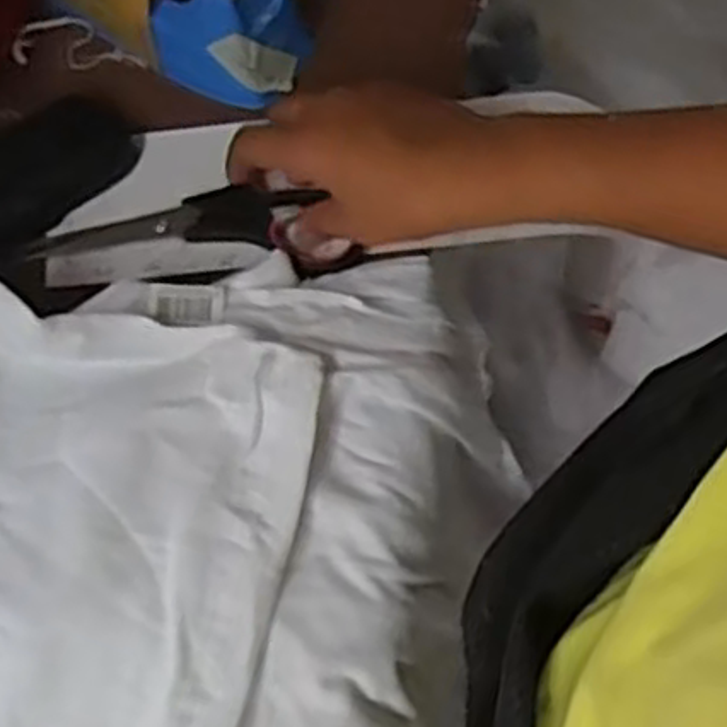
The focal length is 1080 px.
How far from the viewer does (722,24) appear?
1035 millimetres

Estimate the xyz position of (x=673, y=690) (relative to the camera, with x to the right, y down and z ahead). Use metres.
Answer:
(0.088, 0.093, 0.310)

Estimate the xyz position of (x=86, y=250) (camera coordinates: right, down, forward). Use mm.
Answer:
(-136, -56, 537)

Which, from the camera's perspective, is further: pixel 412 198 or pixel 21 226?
pixel 21 226

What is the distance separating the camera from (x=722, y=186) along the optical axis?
0.41m

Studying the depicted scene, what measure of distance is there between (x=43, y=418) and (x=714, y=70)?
2.682ft

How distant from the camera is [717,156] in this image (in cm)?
40.7

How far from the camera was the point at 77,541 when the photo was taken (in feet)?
1.46

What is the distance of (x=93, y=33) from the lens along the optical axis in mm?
576

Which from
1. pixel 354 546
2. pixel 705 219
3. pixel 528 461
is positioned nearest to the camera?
pixel 705 219

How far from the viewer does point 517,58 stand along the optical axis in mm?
1121

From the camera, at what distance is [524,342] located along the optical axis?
0.91 metres

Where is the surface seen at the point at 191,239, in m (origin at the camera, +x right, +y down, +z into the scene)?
(-0.084, -0.061, 0.532)

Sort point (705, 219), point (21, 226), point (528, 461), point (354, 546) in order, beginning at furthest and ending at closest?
point (528, 461) → point (21, 226) → point (354, 546) → point (705, 219)

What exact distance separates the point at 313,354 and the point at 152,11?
0.20m

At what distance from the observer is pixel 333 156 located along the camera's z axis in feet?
1.49

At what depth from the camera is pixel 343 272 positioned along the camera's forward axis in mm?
507

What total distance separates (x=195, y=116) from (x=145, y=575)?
24.2 cm

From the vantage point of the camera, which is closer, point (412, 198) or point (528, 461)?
point (412, 198)

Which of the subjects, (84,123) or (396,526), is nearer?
(396,526)

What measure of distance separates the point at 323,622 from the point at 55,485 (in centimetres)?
12.3

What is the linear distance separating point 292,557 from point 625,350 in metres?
0.47
